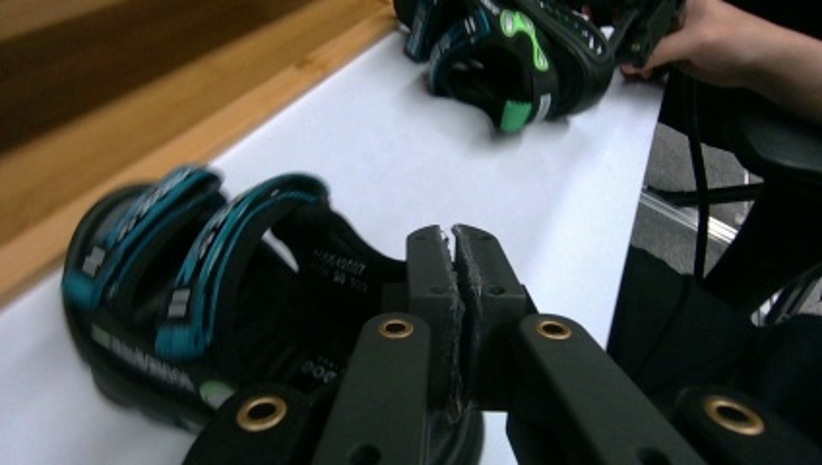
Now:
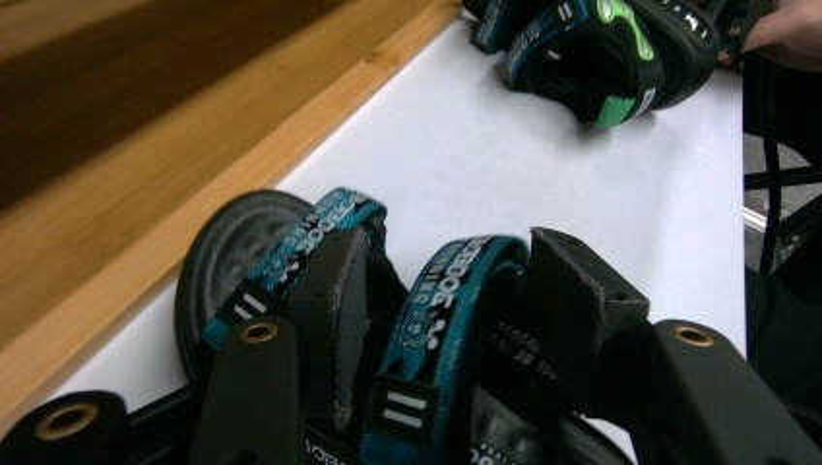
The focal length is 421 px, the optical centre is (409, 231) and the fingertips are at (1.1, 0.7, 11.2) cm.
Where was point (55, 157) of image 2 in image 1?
out of view
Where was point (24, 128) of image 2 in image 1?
out of view
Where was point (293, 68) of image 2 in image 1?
[227, 72]
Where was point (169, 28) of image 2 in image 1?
[115, 33]
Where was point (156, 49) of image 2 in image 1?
[99, 52]
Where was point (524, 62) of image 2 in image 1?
[439, 71]
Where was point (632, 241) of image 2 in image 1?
[523, 233]
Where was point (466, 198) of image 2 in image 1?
[370, 189]
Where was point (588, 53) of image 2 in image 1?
[503, 63]
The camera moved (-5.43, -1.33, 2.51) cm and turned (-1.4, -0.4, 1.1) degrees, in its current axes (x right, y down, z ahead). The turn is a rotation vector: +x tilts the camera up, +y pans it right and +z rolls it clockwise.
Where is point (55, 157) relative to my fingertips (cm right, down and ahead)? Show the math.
Same point in image 1: out of view, so can't triangulate
Estimated depth ≈ 19.6 cm
Right of the camera ≈ -16.7 cm
Down from the camera ≈ -3.5 cm
Offset = (right, down, depth) − fingertips = (-16.7, -3.5, 19.6) − (1.1, 0.7, 11.2) = (-17.8, -4.2, 8.4) cm
Between the fingers? no
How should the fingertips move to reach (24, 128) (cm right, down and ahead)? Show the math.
Same point in image 1: out of view, so can't triangulate
Estimated depth ≈ 20.3 cm
Right of the camera = (x − centre x) × depth ÷ focal length = (24 − 409) × 20.3 ÷ 421 = -18.6 cm
Down from the camera = (y − centre y) × depth ÷ focal length = (128 − 231) × 20.3 ÷ 421 = -5.0 cm
Offset = (right, down, depth) − fingertips = (-18.6, -5.0, 20.3) − (1.1, 0.7, 11.2) = (-19.7, -5.7, 9.1) cm
Between the fingers? no
